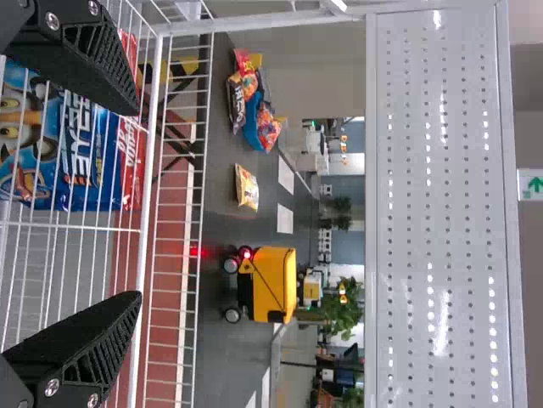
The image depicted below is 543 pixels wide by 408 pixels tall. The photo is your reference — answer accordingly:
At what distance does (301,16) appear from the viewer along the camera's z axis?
1.692 ft

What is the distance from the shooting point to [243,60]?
1.487 metres

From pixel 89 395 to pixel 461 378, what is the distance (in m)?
0.462

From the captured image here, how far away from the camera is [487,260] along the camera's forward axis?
1.433 feet

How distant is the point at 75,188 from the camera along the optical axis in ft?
1.554

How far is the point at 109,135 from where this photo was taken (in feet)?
1.614

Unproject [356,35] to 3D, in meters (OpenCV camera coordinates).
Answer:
(0.401, -0.823, 1.637)

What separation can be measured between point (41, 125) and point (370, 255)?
47.7 cm

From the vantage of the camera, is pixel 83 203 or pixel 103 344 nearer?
pixel 103 344

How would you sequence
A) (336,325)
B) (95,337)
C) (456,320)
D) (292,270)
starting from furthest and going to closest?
1. (336,325)
2. (292,270)
3. (456,320)
4. (95,337)

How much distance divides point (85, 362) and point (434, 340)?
1.445 feet

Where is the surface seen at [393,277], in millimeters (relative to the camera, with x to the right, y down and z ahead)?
(159, 102, 450)

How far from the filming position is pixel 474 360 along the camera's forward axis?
16.67 inches

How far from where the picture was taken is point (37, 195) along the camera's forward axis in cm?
45.7

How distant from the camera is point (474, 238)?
442 millimetres

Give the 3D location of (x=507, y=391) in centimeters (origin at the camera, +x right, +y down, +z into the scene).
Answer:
(29.0, 23.7, 41.4)

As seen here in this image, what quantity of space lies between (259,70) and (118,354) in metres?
1.724

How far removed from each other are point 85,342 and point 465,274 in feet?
1.496

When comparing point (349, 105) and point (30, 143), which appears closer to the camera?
point (30, 143)

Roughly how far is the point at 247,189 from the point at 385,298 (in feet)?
3.692

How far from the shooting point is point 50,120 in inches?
17.72

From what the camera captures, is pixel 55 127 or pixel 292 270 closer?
pixel 55 127

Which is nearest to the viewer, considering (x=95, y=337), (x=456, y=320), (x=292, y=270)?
(x=95, y=337)
